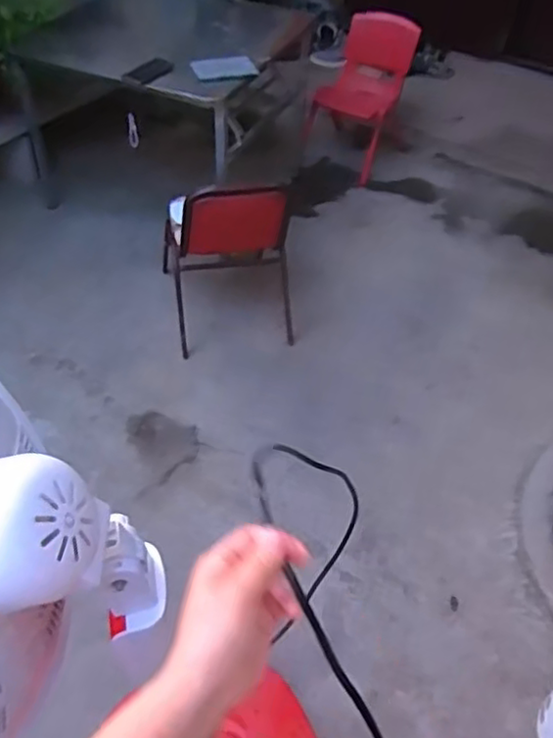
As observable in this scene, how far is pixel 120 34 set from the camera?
7.710 ft

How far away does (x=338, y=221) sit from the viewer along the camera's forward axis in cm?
244.6

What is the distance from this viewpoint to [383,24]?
8.260 ft

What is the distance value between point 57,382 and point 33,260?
54.7 cm

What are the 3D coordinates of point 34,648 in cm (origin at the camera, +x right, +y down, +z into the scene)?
(-22.4, 25.9, 58.1)

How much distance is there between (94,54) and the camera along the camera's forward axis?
2.281 metres

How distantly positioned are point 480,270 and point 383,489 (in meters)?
0.973

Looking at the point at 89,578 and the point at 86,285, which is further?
the point at 86,285

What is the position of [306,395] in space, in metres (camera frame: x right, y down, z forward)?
(0.082, 0.075, 1.821)

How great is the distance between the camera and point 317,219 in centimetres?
246.0

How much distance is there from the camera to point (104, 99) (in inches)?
94.03

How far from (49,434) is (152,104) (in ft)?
4.879

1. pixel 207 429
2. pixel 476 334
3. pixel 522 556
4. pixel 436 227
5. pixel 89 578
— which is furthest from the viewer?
pixel 436 227

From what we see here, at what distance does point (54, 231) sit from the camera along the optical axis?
89.93 inches

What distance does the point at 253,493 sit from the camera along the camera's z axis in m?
1.620

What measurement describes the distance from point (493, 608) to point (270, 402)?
768mm

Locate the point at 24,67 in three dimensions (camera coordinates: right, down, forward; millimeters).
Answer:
(-799, -953, 2094)

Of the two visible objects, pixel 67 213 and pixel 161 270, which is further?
pixel 67 213

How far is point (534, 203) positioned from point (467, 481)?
1.330 meters

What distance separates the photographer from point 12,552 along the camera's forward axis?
0.427 metres

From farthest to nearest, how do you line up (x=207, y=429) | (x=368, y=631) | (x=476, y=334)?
(x=476, y=334)
(x=207, y=429)
(x=368, y=631)

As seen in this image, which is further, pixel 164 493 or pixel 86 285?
pixel 86 285

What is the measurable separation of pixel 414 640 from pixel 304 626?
0.760ft
